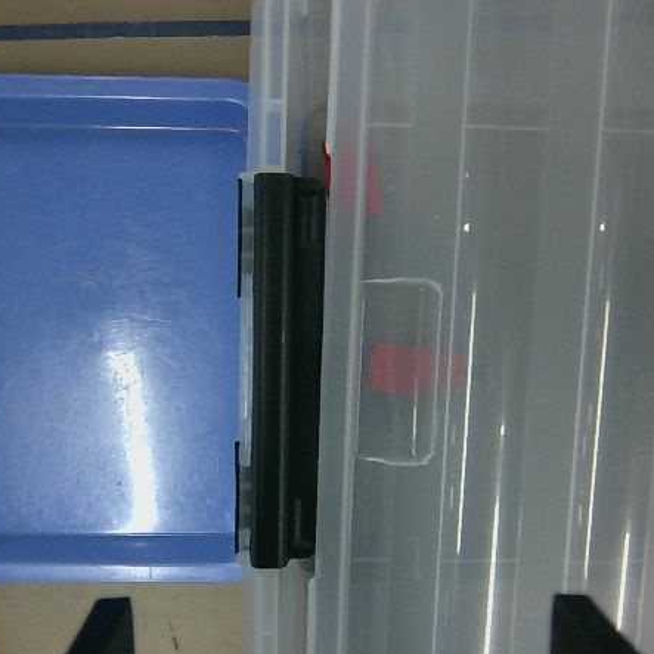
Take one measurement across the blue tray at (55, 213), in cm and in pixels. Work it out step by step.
True size: about 33.1 cm
Edge pixels: (57, 77), (57, 579)
Size in pixels = 579 - 77 = 502 px
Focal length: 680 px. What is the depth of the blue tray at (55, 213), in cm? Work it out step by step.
Distance = focal length * true size / size in pixels = 680 * 33.1 / 502 = 44.8 cm
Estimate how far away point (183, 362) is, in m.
0.48
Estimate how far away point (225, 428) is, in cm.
48.2
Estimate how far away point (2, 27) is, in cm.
45.4
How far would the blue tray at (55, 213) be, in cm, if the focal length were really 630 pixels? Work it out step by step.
Distance = focal length * true size / size in pixels = 630 * 33.1 / 502 = 41.5 cm
